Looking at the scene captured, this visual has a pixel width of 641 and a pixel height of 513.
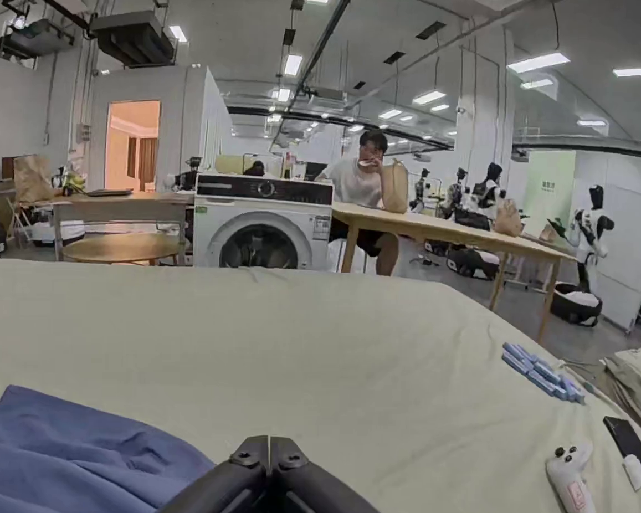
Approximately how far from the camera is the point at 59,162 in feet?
13.85

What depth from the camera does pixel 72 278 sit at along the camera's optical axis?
2.099 ft

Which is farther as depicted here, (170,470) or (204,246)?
(204,246)

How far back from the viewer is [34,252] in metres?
2.56

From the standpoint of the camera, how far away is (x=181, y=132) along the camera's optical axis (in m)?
5.39

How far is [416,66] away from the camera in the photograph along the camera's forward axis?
651.2 centimetres

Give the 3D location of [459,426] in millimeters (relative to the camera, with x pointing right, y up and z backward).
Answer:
(189, -210, -347)

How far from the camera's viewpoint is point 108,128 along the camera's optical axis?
4.94 meters

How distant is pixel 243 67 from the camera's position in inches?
251.76

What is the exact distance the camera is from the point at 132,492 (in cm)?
17.8

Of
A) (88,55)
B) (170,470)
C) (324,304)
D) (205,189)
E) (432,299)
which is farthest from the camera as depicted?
(88,55)

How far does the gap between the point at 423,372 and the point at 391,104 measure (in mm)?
8118

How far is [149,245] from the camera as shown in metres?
1.61

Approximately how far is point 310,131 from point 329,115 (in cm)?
67.2

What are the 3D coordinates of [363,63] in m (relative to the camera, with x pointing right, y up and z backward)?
(1.158, 4.589, -6.713)

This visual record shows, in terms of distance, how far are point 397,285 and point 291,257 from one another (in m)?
0.57

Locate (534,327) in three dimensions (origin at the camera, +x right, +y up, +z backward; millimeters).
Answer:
(2045, -578, -2523)

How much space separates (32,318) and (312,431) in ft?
1.78

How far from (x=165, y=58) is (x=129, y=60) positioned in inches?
26.54

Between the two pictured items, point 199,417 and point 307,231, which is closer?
point 199,417

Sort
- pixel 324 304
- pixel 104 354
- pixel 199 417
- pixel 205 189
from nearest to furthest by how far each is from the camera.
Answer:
pixel 199 417 → pixel 104 354 → pixel 324 304 → pixel 205 189

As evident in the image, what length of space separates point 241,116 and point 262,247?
6689mm

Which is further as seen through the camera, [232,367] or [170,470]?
[232,367]
